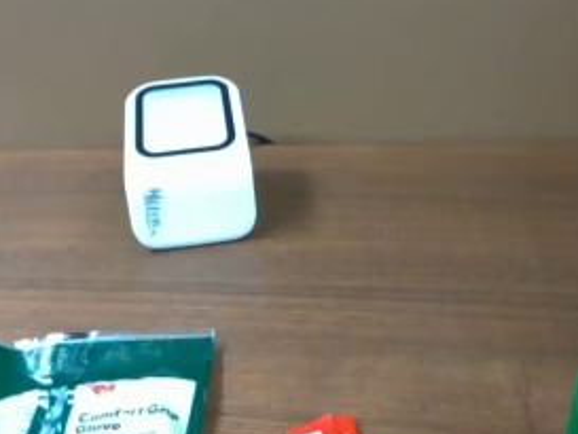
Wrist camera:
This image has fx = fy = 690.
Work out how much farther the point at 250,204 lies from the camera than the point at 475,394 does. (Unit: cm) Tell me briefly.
13.4 cm farther.
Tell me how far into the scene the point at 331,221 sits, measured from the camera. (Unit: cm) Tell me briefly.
I'd say 51.2 cm.
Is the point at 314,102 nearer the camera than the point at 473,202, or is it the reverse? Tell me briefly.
Should be the point at 473,202.
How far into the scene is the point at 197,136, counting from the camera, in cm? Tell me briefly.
49.1 cm.
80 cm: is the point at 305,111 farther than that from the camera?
no
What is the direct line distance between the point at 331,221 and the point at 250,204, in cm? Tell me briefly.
roughly 6.4 cm
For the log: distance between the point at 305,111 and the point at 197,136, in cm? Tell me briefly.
Close to 15.8 cm.
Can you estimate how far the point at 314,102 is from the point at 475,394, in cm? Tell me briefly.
Around 33.3 cm, point to point.
